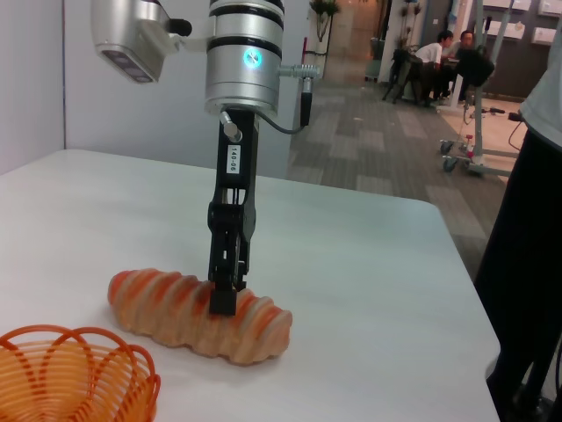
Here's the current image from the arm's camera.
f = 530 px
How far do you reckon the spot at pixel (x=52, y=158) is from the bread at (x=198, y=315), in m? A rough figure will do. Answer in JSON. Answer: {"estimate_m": 0.51}
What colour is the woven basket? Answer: The woven basket is orange.
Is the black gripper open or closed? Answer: It looks closed
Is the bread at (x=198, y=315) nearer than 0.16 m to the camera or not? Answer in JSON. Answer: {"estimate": false}
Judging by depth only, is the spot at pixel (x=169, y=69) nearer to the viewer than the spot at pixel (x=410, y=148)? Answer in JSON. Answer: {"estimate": true}
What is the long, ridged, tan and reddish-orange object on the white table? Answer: A bread loaf, possibly a toy
